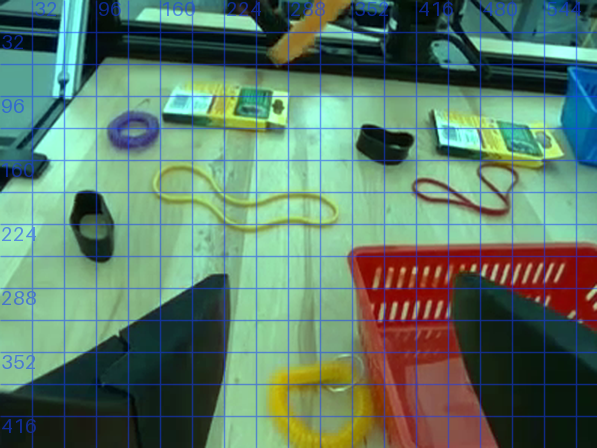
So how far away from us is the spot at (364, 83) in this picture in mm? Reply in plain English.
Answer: 568 mm, roughly.
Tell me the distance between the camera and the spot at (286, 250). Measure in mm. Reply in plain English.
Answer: Maybe 342 mm.
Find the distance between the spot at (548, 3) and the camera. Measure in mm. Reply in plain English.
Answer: The depth is 3553 mm.
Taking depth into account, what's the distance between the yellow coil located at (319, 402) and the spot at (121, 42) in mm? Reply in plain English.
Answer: Straight line: 476 mm.
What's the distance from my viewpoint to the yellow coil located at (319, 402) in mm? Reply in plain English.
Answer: I'd say 255 mm.
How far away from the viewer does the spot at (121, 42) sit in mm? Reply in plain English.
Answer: It's roughly 552 mm from the lens.
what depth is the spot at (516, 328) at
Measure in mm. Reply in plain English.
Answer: Depth: 80 mm.
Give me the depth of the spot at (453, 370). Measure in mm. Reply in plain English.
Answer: Somewhere near 277 mm.
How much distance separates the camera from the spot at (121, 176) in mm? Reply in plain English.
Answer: The spot at (121, 176) sits about 386 mm away.
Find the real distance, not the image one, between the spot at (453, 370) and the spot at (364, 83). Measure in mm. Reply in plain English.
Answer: The distance is about 383 mm.
